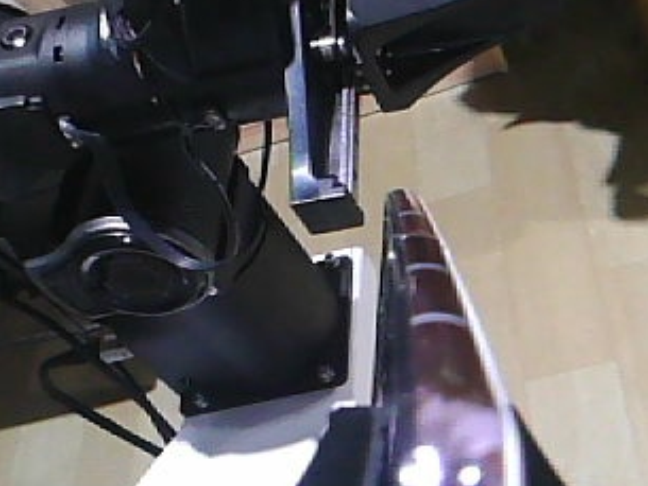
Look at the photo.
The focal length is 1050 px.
the point at column 217, row 474 depth from viewpoint ... 54 cm.
the point at column 510, row 245 depth from viewpoint ... 153 cm.
the point at column 421, row 378 depth from viewpoint ... 10 cm.
the point at column 479, row 115 depth from viewpoint ... 171 cm.
